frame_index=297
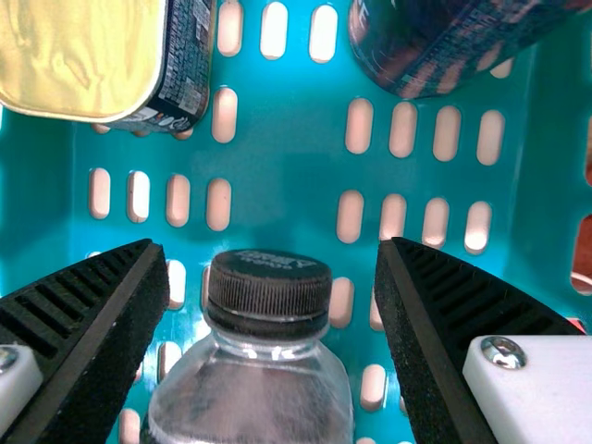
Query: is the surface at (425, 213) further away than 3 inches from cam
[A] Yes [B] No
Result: [A]
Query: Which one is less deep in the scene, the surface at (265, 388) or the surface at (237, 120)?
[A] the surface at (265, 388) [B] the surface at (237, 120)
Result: [A]
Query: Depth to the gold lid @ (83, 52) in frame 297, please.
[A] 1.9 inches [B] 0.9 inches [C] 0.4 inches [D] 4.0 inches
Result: [D]
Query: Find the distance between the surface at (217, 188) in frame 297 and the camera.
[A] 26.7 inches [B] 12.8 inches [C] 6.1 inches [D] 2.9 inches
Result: [C]
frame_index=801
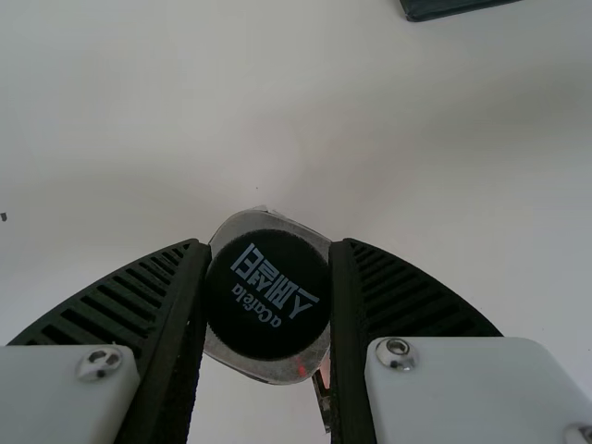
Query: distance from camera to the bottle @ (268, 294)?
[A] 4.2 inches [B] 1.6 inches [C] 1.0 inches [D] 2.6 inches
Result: [A]
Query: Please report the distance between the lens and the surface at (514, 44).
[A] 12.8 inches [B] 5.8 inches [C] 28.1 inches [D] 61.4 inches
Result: [A]
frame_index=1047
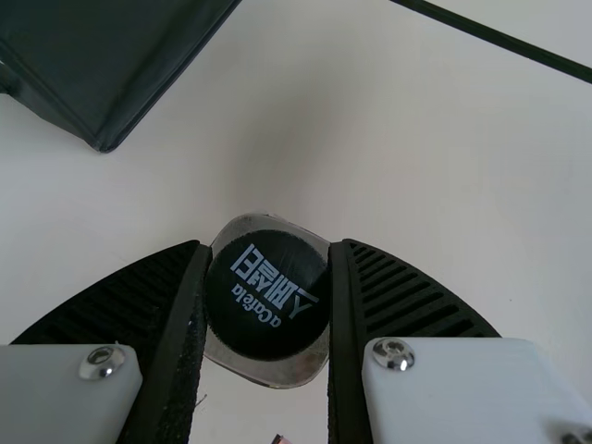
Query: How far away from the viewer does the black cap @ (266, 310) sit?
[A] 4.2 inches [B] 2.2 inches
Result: [A]
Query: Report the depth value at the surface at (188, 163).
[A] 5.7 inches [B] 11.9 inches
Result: [B]
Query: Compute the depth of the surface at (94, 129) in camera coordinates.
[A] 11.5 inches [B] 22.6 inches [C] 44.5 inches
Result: [A]
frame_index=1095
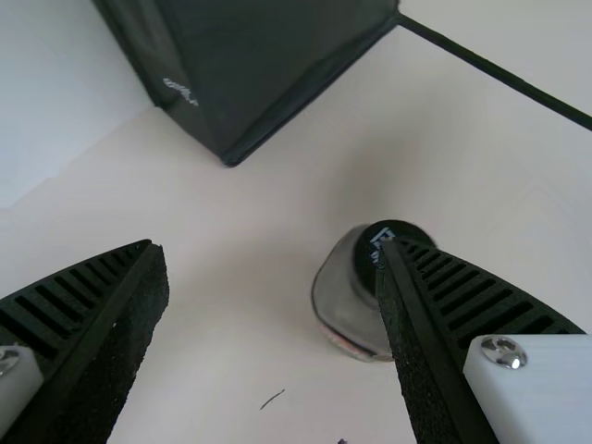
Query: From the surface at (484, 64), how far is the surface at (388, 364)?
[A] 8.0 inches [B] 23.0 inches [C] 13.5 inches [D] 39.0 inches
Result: [C]
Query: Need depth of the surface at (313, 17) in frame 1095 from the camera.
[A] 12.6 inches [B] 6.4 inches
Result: [A]
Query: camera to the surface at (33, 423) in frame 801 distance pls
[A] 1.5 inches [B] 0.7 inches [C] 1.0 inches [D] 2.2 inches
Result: [D]
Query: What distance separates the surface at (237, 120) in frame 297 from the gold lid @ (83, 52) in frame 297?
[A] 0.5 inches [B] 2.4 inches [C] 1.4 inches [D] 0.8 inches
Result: [B]
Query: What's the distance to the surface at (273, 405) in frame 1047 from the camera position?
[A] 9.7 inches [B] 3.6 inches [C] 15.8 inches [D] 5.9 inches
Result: [A]
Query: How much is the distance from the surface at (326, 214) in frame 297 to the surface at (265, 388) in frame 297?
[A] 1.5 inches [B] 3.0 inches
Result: [B]
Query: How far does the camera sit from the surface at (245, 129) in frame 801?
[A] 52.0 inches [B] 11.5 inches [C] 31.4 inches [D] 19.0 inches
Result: [B]
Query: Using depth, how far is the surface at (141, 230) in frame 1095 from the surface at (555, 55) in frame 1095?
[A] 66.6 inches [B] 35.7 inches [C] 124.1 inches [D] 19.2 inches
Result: [D]
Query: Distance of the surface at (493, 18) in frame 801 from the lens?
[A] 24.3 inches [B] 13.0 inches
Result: [B]
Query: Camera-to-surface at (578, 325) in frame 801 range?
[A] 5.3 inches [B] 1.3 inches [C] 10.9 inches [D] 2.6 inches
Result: [C]
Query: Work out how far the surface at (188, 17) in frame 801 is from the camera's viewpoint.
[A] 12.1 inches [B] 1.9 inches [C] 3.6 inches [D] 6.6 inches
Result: [A]
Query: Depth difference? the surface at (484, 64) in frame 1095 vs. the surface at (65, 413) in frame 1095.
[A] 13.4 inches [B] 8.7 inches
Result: [A]
